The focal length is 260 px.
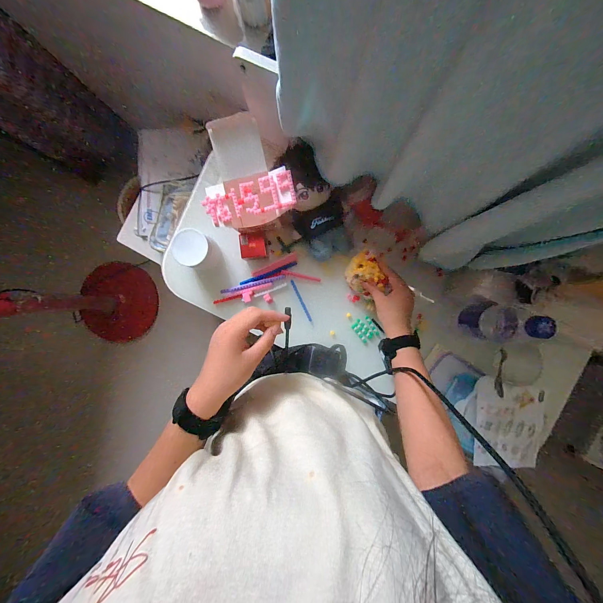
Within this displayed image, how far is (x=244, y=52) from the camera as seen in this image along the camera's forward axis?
37.7 cm

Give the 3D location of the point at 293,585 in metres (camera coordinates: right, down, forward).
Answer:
(-0.005, 0.172, 0.156)

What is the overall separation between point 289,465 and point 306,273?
408 mm

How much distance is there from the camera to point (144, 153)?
0.763 m

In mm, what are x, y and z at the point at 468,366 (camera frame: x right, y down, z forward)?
(338, 132, 523)

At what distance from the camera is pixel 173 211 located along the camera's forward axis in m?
0.751

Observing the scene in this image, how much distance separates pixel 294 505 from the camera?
19.6cm

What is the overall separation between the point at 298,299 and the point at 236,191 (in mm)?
255

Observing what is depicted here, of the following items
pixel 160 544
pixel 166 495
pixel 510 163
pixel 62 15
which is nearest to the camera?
pixel 160 544

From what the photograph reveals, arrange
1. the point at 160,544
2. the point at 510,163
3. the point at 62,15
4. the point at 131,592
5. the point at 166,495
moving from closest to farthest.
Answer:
1. the point at 131,592
2. the point at 160,544
3. the point at 166,495
4. the point at 510,163
5. the point at 62,15

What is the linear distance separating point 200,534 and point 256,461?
0.070 m

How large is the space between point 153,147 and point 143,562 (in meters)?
0.931

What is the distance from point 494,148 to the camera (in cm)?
34.8

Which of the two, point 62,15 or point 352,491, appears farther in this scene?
point 62,15

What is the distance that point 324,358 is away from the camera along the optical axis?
1.431 feet

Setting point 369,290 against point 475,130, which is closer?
point 475,130

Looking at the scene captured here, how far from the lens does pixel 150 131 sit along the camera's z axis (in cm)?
75.4

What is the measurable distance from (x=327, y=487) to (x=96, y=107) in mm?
933

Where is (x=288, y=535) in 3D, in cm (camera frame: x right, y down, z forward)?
(-0.9, 16.1, 17.8)

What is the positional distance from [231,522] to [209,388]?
0.143 meters

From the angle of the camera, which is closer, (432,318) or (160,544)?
(160,544)

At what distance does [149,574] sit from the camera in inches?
6.15

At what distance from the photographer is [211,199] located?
0.498m
